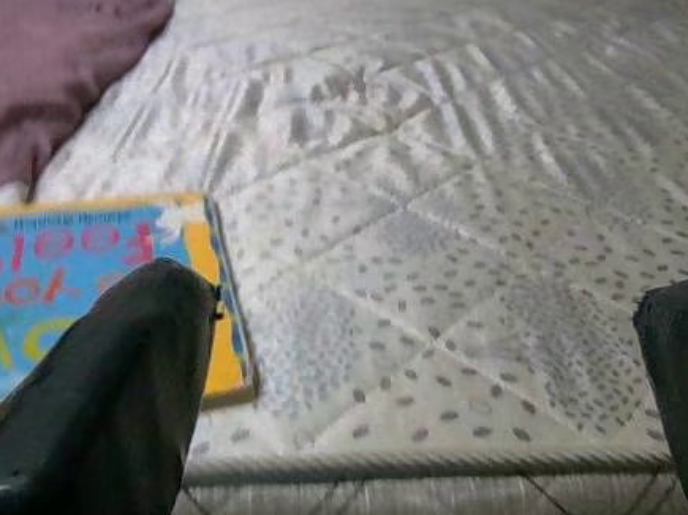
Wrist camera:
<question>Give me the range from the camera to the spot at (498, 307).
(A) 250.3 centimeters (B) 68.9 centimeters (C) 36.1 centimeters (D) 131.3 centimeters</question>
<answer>C</answer>
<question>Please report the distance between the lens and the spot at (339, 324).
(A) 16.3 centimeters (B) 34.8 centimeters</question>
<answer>B</answer>
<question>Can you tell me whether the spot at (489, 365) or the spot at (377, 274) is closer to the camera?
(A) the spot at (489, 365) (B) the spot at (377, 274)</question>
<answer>A</answer>
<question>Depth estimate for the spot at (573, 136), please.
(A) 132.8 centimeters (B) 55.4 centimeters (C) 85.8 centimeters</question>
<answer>B</answer>
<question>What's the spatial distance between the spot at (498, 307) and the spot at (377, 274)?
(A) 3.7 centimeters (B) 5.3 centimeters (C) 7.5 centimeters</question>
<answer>C</answer>
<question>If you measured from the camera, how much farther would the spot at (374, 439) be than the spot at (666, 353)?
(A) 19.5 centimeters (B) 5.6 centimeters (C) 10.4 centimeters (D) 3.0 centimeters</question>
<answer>A</answer>
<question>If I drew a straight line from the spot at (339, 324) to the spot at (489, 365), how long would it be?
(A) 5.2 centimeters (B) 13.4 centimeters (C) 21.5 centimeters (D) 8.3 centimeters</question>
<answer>D</answer>
